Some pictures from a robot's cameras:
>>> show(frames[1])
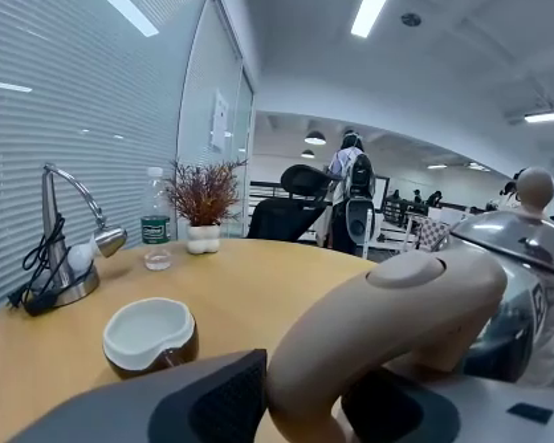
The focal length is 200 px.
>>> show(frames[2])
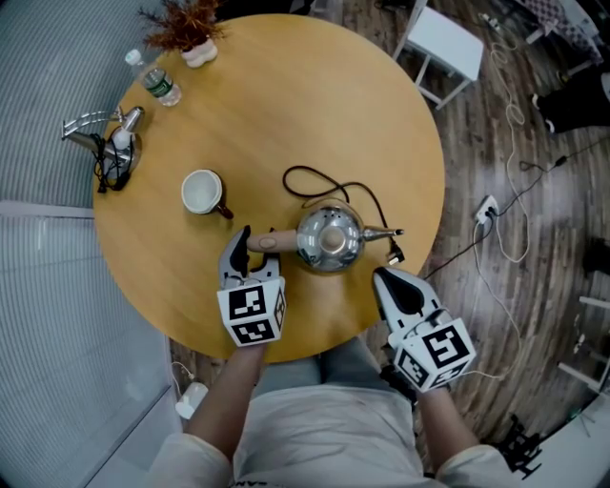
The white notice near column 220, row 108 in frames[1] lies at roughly 1728 millimeters from the camera.
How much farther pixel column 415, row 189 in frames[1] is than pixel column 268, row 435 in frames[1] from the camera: 3860 millimeters.
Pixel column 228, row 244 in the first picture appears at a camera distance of 670 millimeters.
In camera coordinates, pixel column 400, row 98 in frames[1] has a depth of 2825 millimeters.
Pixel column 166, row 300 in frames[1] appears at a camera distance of 214 millimeters.
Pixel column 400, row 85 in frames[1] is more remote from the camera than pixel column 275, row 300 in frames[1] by 2423 millimeters.
